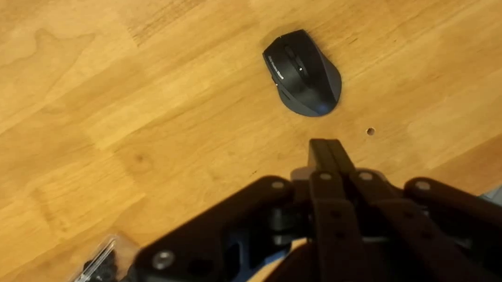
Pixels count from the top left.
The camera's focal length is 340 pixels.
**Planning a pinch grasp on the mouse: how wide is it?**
0.067 m

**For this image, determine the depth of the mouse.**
0.369 m

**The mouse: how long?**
0.101 m

